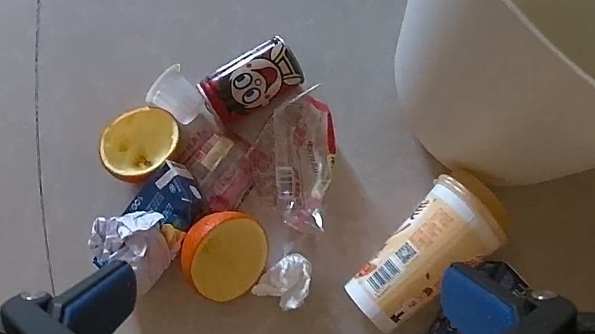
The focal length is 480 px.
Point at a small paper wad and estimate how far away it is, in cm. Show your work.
Position in the image: (288, 279)
Edge pixels: (276, 297), (307, 259)
Size in pixels = sqrt((307 - 276)^2 + (297 - 259)^2) = 49 px
Actual size ≈ 4.2 cm
Depth = focal length * actual size / size in pixels = 480 * 4.2 / 49 = 41.1 cm
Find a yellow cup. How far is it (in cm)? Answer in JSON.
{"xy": [426, 250], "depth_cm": 34.1}
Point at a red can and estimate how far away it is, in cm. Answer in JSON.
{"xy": [253, 87], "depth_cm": 40.5}
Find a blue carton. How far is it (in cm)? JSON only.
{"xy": [161, 200], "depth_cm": 38.2}
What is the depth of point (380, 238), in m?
0.416
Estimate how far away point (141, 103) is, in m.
0.452
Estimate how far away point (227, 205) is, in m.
0.417
